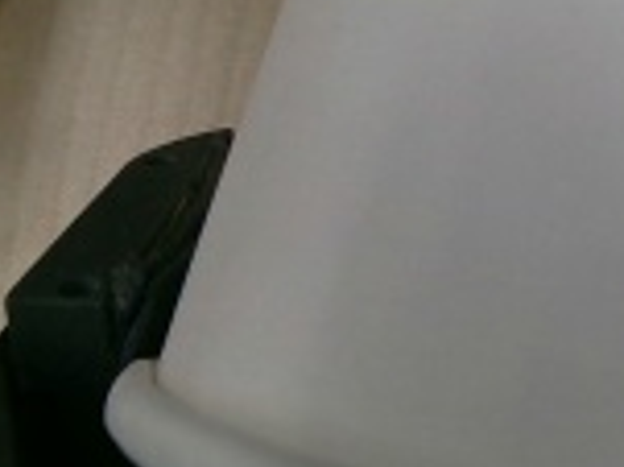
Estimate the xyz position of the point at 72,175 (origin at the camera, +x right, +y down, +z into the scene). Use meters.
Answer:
(-0.042, -0.011, 0.167)

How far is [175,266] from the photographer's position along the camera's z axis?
0.271 feet

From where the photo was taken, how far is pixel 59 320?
0.077 meters

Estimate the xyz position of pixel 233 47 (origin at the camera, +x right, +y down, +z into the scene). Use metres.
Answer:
(-0.014, -0.034, 0.167)

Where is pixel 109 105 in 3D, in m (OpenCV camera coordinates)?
(-0.036, -0.024, 0.168)

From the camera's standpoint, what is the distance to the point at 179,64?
0.167m

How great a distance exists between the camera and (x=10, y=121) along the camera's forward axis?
16.9 centimetres

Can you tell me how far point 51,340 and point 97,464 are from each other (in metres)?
0.011

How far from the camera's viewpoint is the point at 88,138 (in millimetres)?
168

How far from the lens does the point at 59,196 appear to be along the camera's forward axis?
0.167m

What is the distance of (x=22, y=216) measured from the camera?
168mm

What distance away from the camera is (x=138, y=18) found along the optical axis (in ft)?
0.552

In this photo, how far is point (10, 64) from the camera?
169 millimetres
